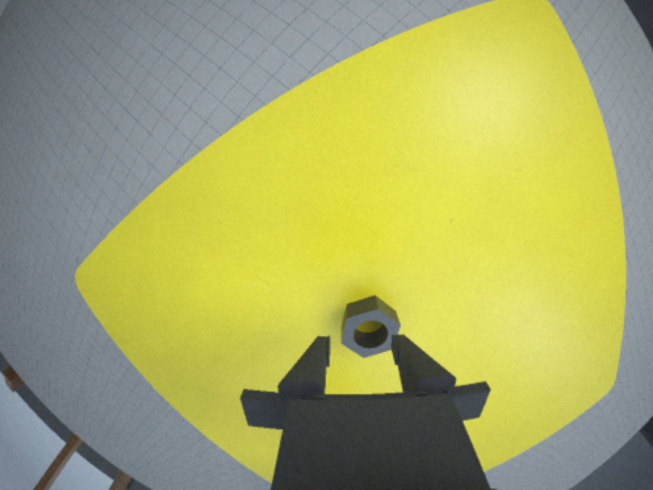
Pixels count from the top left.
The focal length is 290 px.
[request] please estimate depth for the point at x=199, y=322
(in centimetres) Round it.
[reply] It's 19 cm away.
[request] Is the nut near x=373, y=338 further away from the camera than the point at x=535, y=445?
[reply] No.
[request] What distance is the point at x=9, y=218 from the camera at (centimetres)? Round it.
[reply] It's about 17 cm away.
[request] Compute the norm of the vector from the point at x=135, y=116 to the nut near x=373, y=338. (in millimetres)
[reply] About 210 mm, straight-line.
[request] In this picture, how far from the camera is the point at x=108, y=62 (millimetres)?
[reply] The point at x=108, y=62 sits about 132 mm away.
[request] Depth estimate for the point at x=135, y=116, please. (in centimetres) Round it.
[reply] That's 14 cm.
